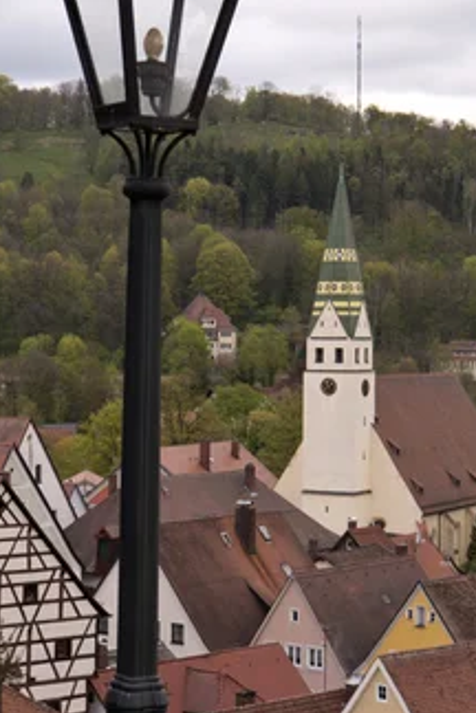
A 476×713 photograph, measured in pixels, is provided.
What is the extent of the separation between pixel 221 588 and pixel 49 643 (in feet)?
32.5

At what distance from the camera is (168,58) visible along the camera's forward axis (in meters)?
4.68

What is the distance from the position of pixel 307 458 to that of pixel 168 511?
508 inches

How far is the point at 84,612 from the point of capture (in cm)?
3138

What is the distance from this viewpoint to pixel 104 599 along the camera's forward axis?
41.8 m

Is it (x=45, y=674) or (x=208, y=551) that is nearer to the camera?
(x=45, y=674)

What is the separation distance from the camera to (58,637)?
102ft

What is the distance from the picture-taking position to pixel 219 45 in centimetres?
474

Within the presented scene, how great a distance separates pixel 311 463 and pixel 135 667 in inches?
2231

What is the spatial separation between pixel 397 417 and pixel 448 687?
3794 cm

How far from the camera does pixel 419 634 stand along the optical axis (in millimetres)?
32565

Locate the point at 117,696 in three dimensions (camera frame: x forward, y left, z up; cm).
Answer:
(445, 31, -87)

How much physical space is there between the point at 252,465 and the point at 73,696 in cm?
2444

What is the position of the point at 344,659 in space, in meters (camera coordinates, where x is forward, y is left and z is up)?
(36.01, -2.22, -6.30)

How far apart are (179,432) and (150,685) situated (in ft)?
221

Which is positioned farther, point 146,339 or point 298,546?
point 298,546

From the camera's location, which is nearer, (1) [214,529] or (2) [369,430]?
(1) [214,529]

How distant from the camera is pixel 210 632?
39134mm

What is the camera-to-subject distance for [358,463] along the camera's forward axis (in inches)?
2400

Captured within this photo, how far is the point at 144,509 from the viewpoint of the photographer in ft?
14.9

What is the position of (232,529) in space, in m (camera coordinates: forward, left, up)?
(42.63, 0.14, -4.23)

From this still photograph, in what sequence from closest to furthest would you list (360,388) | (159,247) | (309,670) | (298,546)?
(159,247)
(309,670)
(298,546)
(360,388)

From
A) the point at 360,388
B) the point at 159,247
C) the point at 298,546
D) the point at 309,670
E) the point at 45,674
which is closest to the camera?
the point at 159,247
